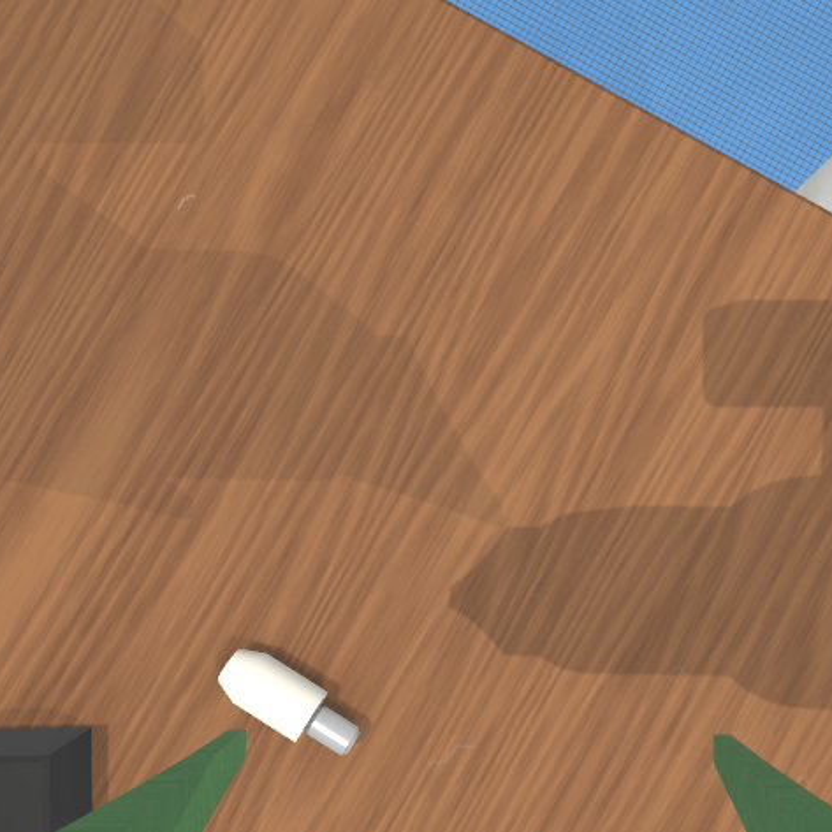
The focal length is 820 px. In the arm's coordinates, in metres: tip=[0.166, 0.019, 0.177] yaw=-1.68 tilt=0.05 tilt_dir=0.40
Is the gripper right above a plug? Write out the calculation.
Plug: pixel (284, 700)
Where the gripper would land: (497, 617)
Error right in the picture ≈ -0.058 m
Error up in the picture ≈ -0.020 m
Picture right, in the arm's axes = (cos(yaw), sin(yaw)) = (cos(-1.68), sin(-1.68)) = (-0.109, -0.994)
Picture up, in the arm's axes = (-sin(yaw), cos(yaw)) = (0.994, -0.109)
Move = error right * picture right + error up * picture up = -0.058 * (-0.109, -0.994) + (-0.020) * (0.994, -0.109) = (-0.014, 0.060) m
New position = tip + move = (0.166, 0.019) + (-0.014, 0.060) = (0.152, 0.079) m
Distance to move = sqrt((-0.014)^2 + 0.060^2) = 0.062 m
Lined up (within 0.02 m)? 0.062 >= 0.02, so no
